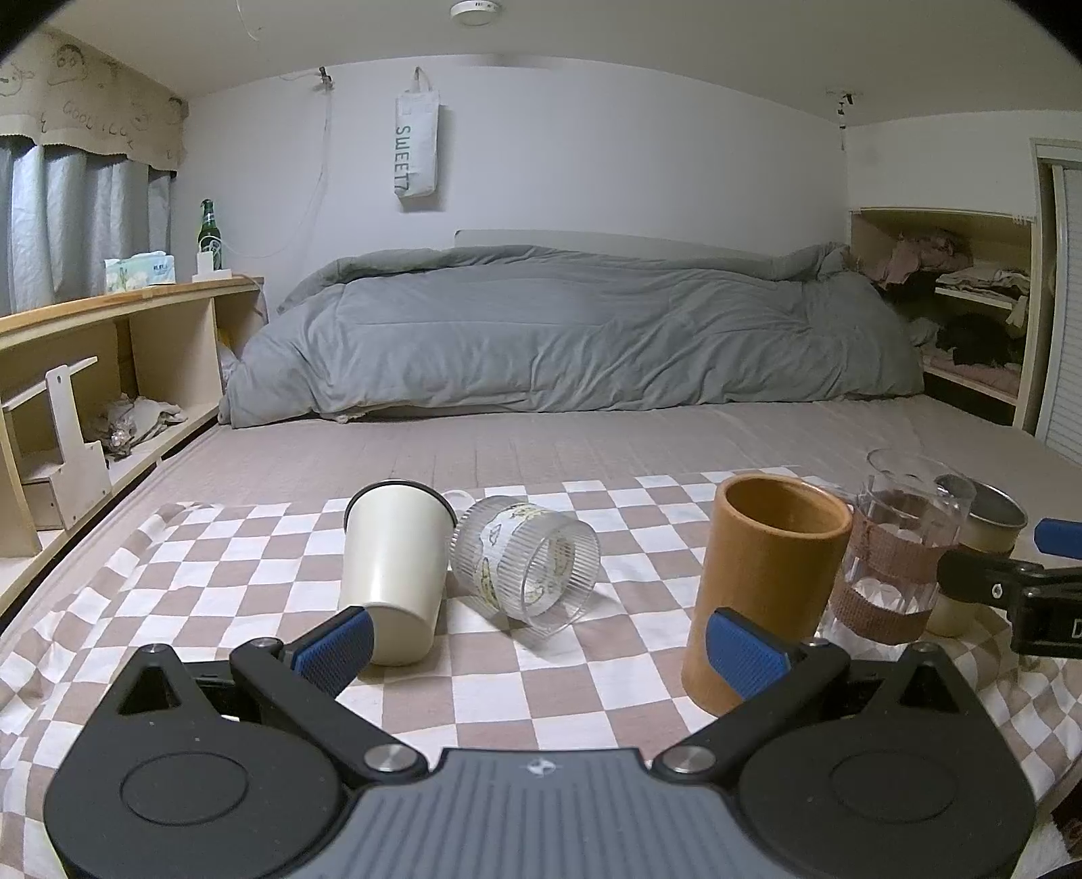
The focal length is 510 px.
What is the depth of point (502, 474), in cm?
76.2
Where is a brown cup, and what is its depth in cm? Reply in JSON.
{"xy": [765, 589], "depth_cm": 21.2}
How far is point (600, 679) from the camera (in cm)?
28.2
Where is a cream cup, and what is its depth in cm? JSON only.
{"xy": [394, 572], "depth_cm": 28.7}
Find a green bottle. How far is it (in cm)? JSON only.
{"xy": [210, 234], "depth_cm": 106.0}
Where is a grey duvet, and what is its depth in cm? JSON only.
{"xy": [575, 332], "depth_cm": 107.8}
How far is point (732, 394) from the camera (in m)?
1.131
